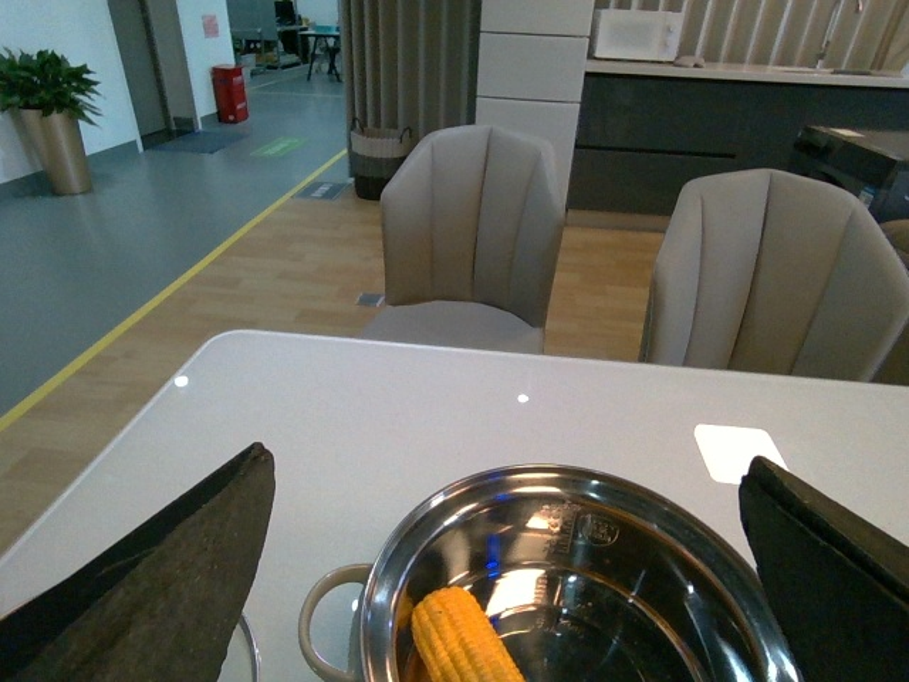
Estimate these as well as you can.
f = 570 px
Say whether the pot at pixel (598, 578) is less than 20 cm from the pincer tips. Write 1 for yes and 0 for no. 0
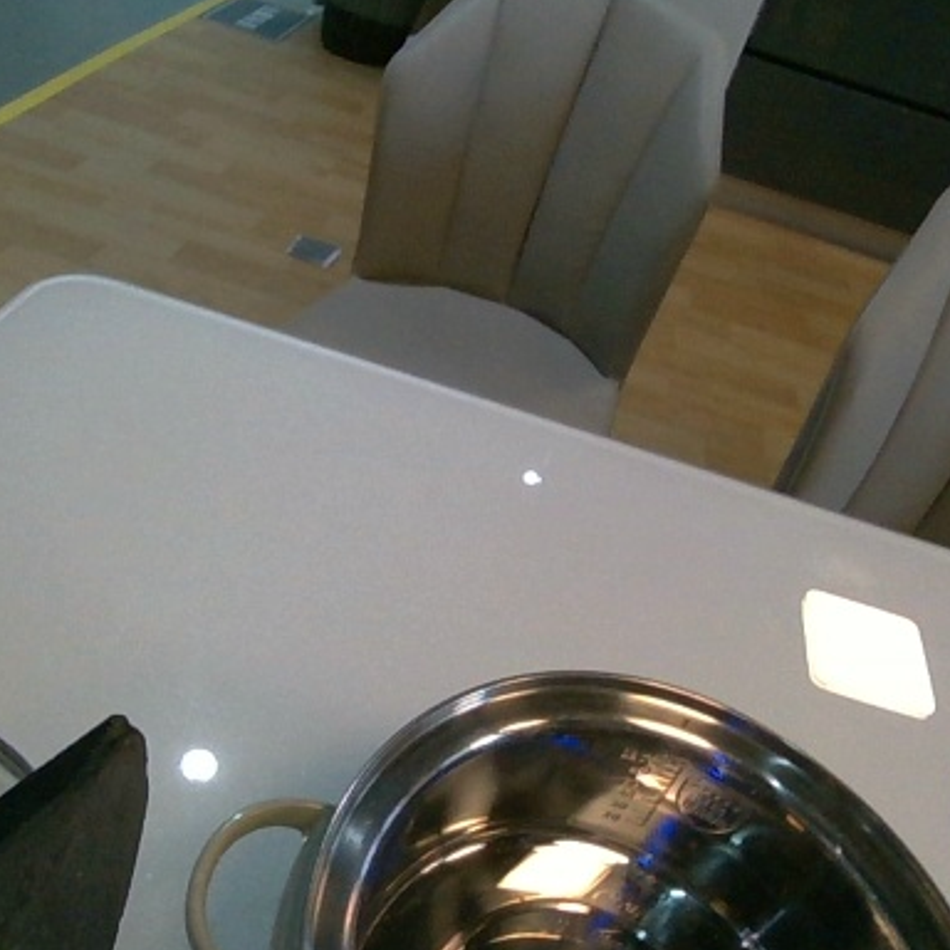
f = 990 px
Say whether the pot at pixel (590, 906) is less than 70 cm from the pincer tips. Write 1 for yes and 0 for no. 1
